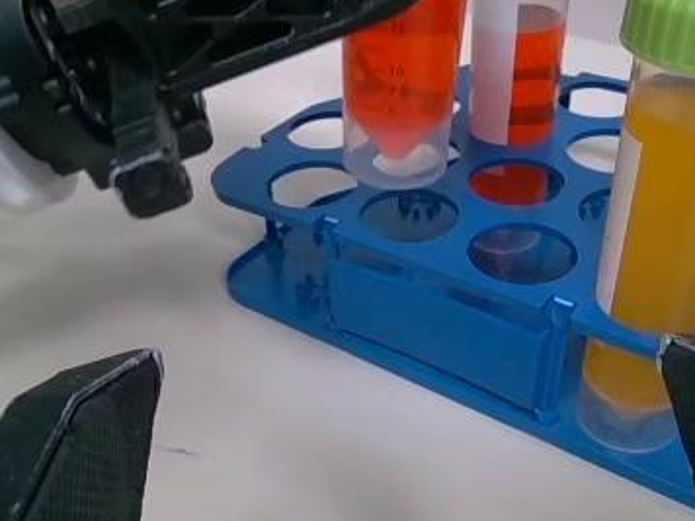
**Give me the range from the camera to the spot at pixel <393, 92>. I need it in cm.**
Estimated at 21.4 cm.

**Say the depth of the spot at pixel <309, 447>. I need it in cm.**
It's about 20.8 cm away.

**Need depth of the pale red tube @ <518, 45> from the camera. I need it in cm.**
It's 23.8 cm away.

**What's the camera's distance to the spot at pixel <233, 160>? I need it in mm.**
It's roughly 260 mm from the lens.

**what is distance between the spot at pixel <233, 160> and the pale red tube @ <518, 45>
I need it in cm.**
That's roughly 9.7 cm.

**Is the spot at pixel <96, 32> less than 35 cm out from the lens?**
Yes.

